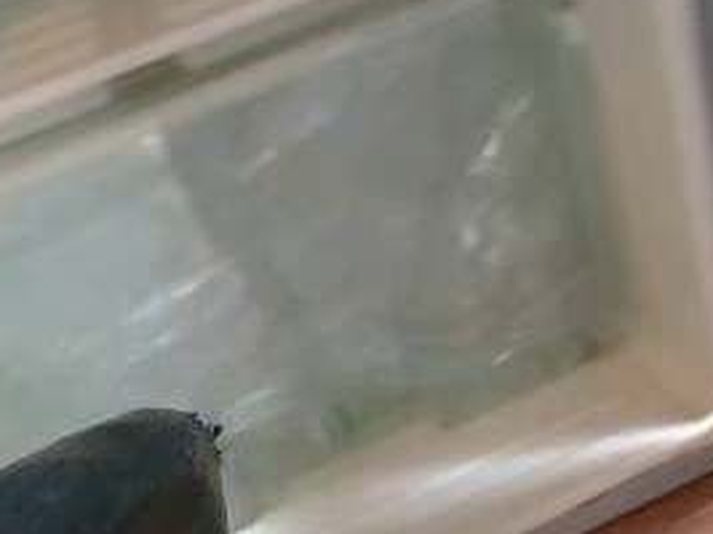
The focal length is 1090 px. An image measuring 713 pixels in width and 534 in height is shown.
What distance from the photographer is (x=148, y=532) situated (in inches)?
3.18

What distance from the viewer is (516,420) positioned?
1.891ft

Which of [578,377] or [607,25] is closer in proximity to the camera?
[607,25]

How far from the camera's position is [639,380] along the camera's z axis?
571 millimetres

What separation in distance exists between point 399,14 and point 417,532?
0.245m

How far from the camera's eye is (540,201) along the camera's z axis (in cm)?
54.8

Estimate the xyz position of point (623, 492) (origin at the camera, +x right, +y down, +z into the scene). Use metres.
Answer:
(0.134, 0.113, 0.532)

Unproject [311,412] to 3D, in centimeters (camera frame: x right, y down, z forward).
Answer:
(-2.3, 7.6, 57.2)

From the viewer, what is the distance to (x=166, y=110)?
47.7cm

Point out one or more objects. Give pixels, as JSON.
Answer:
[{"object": "clear crisper drawer", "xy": [252, 225]}]

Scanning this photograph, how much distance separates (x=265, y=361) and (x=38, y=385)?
0.105m

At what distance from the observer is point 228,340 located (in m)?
0.540

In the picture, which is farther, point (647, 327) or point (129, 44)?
point (647, 327)

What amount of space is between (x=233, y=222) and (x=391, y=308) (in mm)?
93

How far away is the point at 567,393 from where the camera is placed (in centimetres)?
58.1

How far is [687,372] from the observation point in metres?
0.548

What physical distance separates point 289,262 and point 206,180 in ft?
0.189
